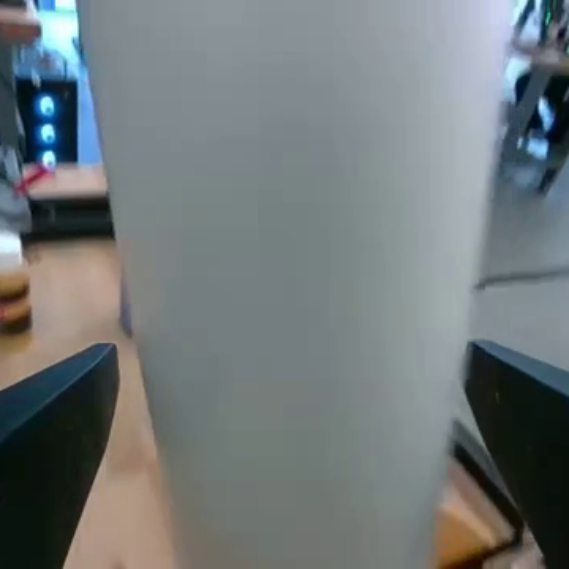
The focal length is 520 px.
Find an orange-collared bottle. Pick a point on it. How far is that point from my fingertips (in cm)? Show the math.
Where the fingertips would meet: at (305, 367), depth ≈ 10.9 cm
Orange-collared bottle: at (7, 271), depth ≈ 39.2 cm
Forward = object depth - fingertip depth = 39.2 - 10.9 = 28.3 cm
Right of the fingertips ≈ -20.0 cm
Down from the fingertips ≈ -2.5 cm
Total distance = √(forward² + right² + down²) = √(28.3² + (-20.0)² + (-2.5)²) = 34.7 cm
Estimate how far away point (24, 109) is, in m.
1.996
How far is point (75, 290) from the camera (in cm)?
51.0
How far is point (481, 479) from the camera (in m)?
0.406
